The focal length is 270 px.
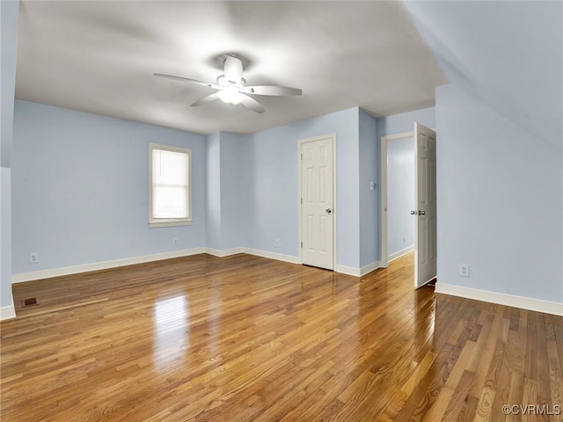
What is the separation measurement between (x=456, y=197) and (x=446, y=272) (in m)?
0.92

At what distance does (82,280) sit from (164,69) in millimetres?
3192

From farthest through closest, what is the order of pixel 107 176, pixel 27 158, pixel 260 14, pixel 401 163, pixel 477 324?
pixel 401 163 > pixel 107 176 > pixel 27 158 > pixel 477 324 > pixel 260 14

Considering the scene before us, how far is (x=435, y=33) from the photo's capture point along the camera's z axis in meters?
2.02

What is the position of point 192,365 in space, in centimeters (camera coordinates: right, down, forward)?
(-62, 107, 191)

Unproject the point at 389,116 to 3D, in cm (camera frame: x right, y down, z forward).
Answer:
(178, -156, 452)

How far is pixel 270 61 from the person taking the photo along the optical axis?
2.72 m

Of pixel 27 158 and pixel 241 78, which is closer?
pixel 241 78

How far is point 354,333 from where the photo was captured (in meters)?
2.35

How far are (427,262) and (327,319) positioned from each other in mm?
1980

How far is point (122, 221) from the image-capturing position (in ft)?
15.8

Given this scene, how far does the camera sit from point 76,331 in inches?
96.3

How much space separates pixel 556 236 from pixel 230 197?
4.94 metres

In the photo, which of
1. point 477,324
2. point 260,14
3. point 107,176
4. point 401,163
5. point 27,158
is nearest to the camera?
point 260,14

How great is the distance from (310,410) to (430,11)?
8.01 feet

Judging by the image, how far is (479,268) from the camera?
3.12 meters

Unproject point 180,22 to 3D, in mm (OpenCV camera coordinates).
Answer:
(-781, -1464, 2127)

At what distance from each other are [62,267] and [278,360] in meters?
4.00

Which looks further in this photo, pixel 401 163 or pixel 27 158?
pixel 401 163

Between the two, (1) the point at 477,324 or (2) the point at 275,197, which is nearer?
(1) the point at 477,324

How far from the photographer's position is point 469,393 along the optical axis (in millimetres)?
1600

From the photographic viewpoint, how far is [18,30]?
7.27 feet

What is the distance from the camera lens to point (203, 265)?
4.93 metres
